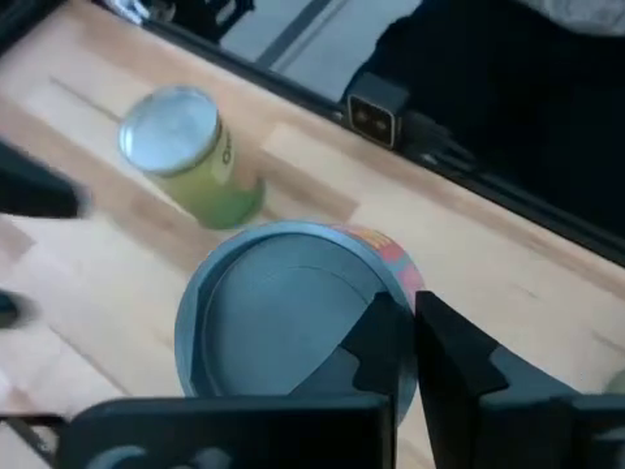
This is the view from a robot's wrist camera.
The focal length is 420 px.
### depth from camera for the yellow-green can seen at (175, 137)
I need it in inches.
approximately 10.7 in

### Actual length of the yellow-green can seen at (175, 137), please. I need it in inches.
approximately 4.5 in

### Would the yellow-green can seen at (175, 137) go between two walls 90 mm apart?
yes

